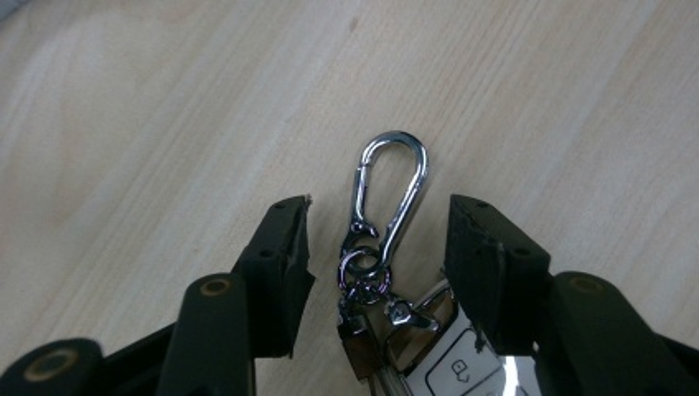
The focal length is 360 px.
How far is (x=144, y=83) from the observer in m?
0.123

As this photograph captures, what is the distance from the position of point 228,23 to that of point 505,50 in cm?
9.3

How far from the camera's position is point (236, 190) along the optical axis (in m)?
0.119

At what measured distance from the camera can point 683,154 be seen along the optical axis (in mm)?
112

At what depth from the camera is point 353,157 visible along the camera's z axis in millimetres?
118

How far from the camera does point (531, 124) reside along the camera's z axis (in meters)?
0.115

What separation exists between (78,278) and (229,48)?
0.094 metres

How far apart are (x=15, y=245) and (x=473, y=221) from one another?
0.150 m

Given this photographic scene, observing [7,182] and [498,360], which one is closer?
[498,360]

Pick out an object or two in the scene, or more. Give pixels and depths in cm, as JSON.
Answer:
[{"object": "white-and-chrome car key fob", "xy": [460, 372], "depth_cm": 9.7}, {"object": "silver carabiner clip", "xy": [393, 187], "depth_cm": 11.7}, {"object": "wooden table", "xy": [149, 124], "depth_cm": 12.2}]

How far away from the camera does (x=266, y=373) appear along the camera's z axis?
11.7cm

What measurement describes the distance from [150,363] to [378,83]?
3.85 inches

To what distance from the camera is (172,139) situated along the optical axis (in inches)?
4.78

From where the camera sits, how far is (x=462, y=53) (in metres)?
0.117

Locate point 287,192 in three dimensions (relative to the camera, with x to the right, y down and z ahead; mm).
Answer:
(-20, -2, 119)

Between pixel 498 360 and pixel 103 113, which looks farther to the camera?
pixel 103 113

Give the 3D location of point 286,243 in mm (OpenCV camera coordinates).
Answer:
(-13, 10, 76)
